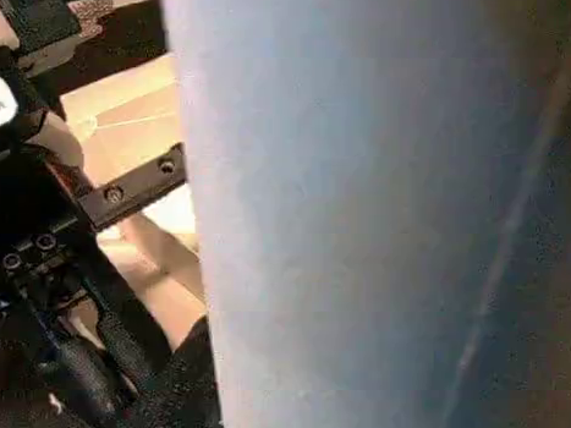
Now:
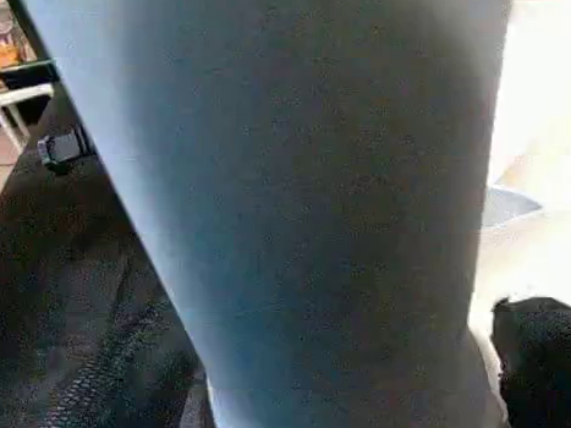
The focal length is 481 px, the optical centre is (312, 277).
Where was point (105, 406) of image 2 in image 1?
on the gripper
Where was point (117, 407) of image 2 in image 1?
on the gripper
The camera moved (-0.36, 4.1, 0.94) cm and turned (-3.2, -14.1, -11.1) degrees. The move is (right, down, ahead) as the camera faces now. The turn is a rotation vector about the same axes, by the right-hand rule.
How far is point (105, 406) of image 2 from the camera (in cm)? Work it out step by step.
Same point in image 1: it moves with the camera, so can't triangulate
Depth by eye: about 6.9 cm
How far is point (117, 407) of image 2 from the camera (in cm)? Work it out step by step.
Same point in image 1: it moves with the camera, so can't triangulate
Depth by eye: about 7.1 cm
